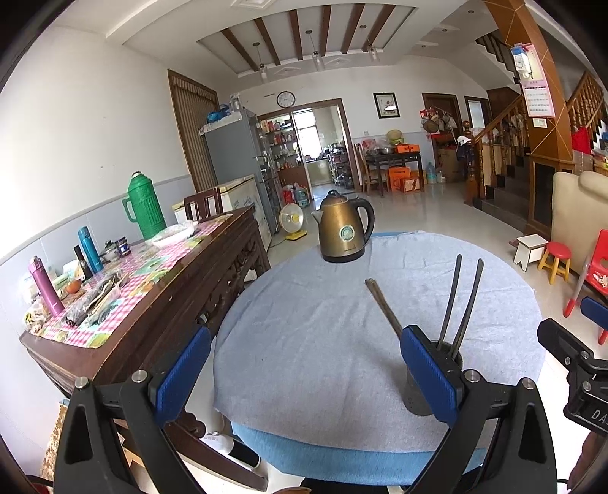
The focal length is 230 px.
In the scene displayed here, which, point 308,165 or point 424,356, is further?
point 308,165

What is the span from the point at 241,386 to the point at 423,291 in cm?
48.3

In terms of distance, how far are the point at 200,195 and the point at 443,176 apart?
469.7 centimetres

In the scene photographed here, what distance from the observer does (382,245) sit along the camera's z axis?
825 mm

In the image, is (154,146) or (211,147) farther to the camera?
(211,147)

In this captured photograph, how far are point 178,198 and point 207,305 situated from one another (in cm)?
188.8

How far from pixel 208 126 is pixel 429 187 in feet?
13.212

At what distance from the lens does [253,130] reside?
111.45 inches

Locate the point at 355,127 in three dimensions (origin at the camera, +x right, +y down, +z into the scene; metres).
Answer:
(1.055, -2.694, 4.088)

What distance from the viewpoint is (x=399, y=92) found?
3.614 m

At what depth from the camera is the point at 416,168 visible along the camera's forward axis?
3928 millimetres

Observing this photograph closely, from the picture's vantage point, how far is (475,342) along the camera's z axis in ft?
1.137

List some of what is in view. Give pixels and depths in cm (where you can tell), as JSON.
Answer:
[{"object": "dark wooden sideboard", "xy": [151, 303], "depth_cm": 37.1}, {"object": "green thermos", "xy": [146, 205], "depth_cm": 82.2}, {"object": "cup", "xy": [417, 395]}]

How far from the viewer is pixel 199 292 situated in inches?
21.70

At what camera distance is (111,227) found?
114.7cm

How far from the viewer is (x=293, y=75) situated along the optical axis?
11.604 feet

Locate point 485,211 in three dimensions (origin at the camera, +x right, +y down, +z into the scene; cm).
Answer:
(239.6, -65.3, 232.9)

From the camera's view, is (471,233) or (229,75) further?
(229,75)
